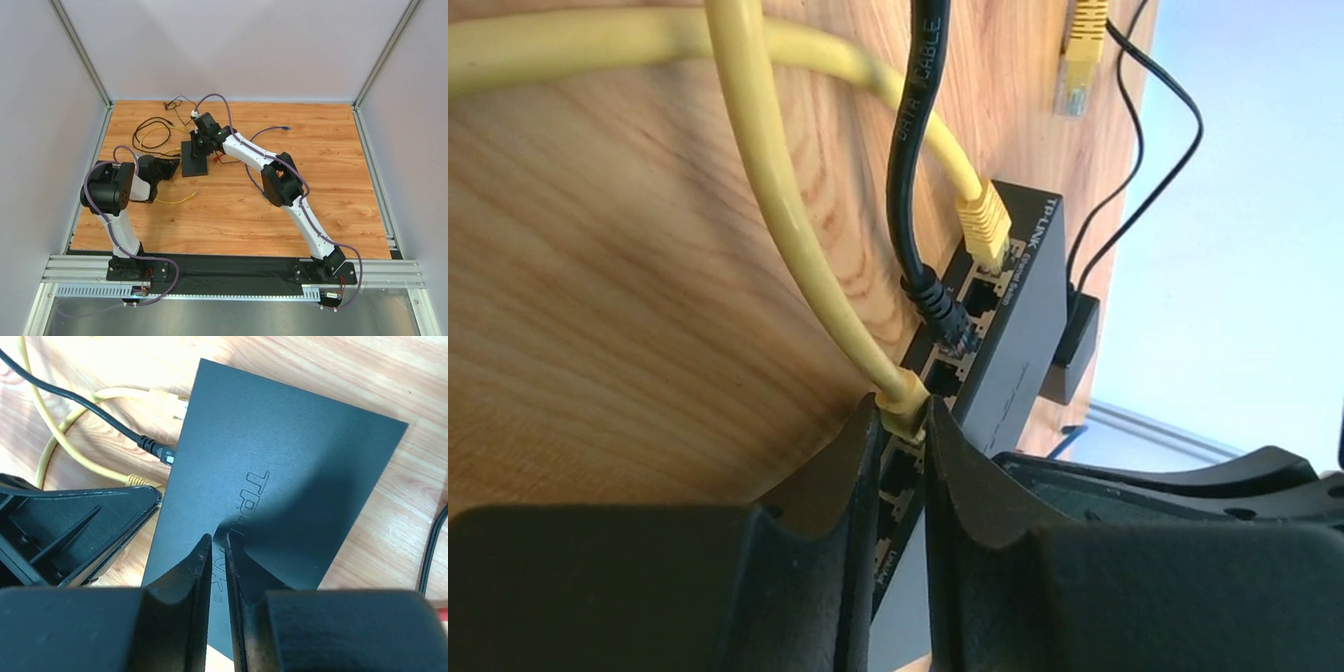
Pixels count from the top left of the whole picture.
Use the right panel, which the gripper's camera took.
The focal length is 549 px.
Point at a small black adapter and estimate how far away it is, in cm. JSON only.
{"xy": [1074, 344], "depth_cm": 29.0}
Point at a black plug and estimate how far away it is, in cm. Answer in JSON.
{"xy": [941, 306], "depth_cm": 14.5}
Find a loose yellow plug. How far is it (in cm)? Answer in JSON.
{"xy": [1081, 56], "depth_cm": 20.6}
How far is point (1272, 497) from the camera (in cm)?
18.1
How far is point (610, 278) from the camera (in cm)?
7.3
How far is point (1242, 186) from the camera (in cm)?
44.6
